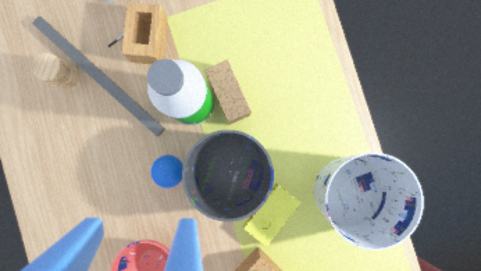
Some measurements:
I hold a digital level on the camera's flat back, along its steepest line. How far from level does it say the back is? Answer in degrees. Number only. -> 3
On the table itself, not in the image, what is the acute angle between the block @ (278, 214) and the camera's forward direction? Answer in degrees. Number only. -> 39
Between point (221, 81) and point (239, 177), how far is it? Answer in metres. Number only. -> 0.128
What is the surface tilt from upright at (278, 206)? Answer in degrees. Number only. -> 90
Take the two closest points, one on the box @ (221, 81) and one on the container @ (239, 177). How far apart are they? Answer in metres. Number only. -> 0.013
